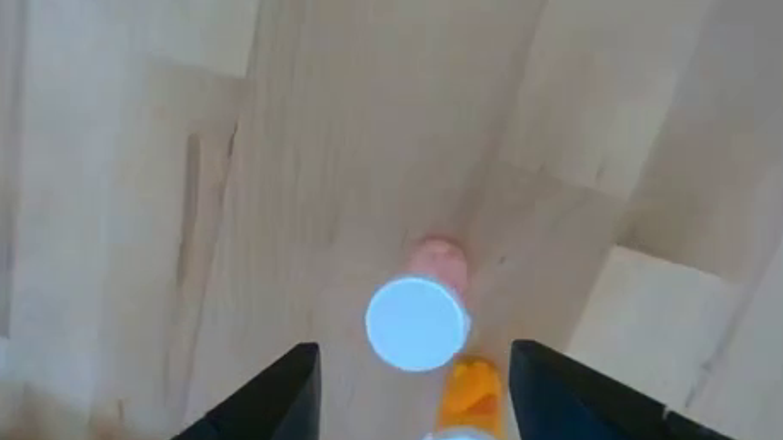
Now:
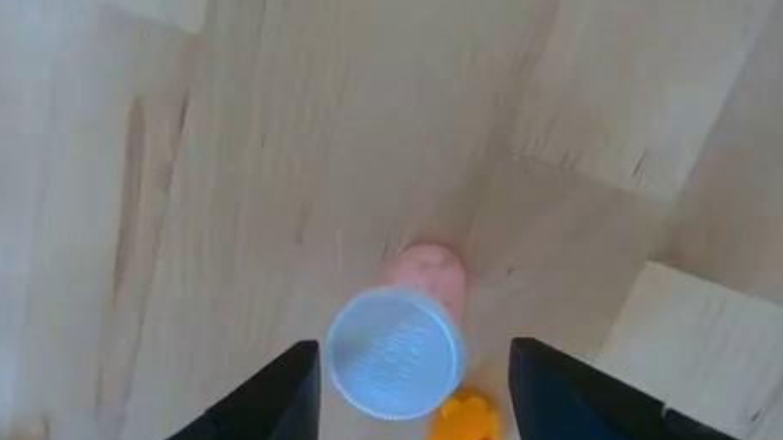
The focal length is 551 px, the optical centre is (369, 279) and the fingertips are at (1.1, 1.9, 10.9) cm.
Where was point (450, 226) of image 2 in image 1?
[453, 224]
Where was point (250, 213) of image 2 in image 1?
[290, 221]
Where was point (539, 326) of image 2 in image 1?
[529, 303]
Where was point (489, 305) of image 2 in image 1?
[488, 287]
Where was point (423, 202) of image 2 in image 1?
[431, 206]
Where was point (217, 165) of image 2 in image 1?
[262, 184]
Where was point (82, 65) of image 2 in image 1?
[145, 106]
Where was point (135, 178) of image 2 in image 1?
[193, 198]
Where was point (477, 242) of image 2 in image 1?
[476, 236]
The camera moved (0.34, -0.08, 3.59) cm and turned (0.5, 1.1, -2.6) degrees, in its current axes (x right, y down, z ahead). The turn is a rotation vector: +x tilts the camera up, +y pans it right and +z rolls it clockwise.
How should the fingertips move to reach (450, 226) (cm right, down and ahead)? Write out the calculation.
Match in image 1: (453, 224)
Lens distortion: small
With the camera's turn undone = (453, 224) rotated by (-0.5, -1.1, 2.6) degrees = (444, 233)
Disparity in y = 233 − 226 = 7 px, too small to triangulate
Depth by eye ≈ 14.7 cm
Right of the camera = (x − centre x) × depth / focal length = (450 − 369) × 14.7 / 551 = 2.2 cm
Down from the camera = (y − centre y) × depth / focal length = (226 − 279) × 14.7 / 551 = -1.4 cm
From the fingertips = (right, down, depth) − fingertips = (2.2, -1.4, 14.7) − (1.1, 1.9, 10.9) = (1.1, -3.3, 3.8) cm
Between the fingers? no
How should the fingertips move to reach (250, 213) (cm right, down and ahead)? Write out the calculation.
Match in image 1: (290, 221)
Lens distortion: small
With the camera's turn undone = (290, 221) rotated by (-0.5, -1.1, 2.6) degrees = (282, 222)
Disparity in x = 282 − 250 = 32 px
Pixels from centre = 282 − 369 = -87 px
Depth = (focal length × move right − pixels from centre × move ahead) / disparity = (551 × 0.34 − (-87) × 3.59) / 32 = (187.34 − (-312.33)) / 32 = 499.67 / 32 = 15.6 cm
Right of the camera = (x − centre x) × depth / focal length = (250 − 369) × 15.6 / 551 = -3.4 cm
Down from the camera = (y − centre y) × depth / focal length = (213 − 279) × 15.6 / 551 = -1.9 cm
From the fingertips = (right, down, depth) − fingertips = (-3.4, -1.9, 15.6) − (1.1, 1.9, 10.9) = (-4.5, -3.8, 4.7) cm
Between the fingers? no
